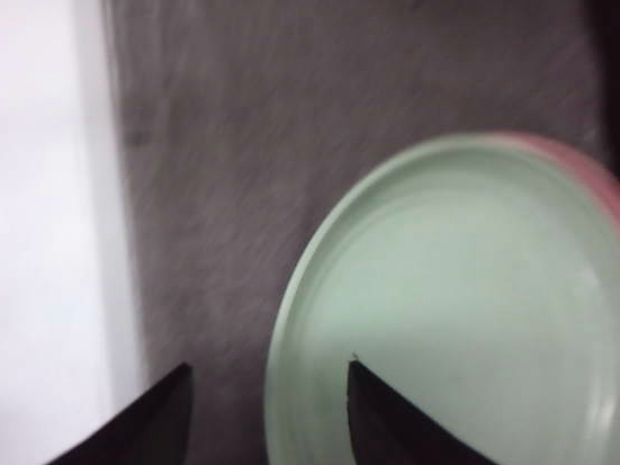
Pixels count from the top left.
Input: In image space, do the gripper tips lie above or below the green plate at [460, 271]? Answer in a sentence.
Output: The gripper tips appear below the green plate at [460, 271] in the shot.
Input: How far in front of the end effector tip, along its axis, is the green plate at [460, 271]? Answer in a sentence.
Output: Along where the gripper points, the separation between its tips and the green plate at [460, 271] is 12.0 cm.
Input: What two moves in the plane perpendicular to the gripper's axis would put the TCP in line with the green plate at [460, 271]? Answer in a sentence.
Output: In the gripper's frame, pointing the fingers straight at the green plate at [460, 271] calls for a shift of 9.1 cm right and 2.2 cm down.
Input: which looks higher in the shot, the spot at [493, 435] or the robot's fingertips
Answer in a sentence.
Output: In the shot, the robot's fingertips appear higher than the spot at [493, 435].
